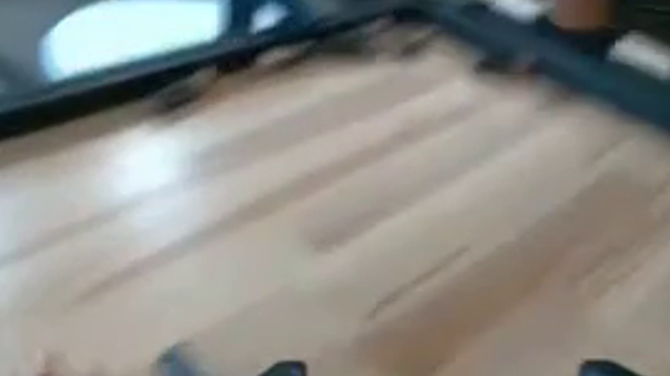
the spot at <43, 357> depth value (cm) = 33
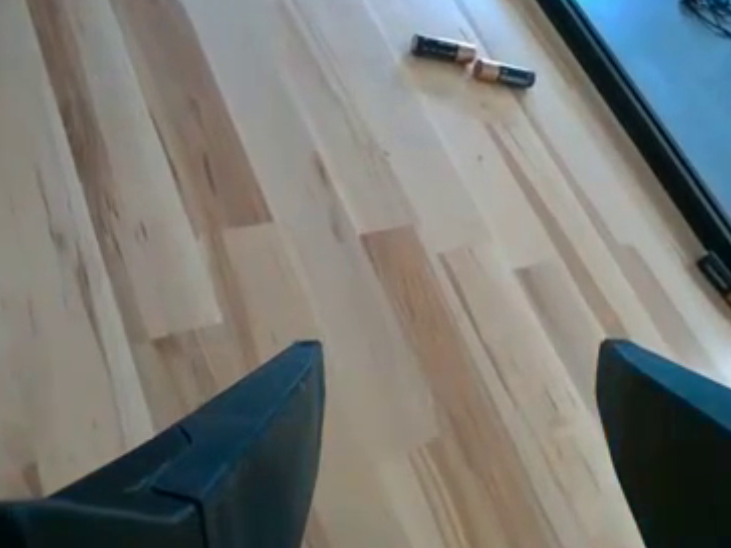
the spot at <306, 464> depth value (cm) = 9
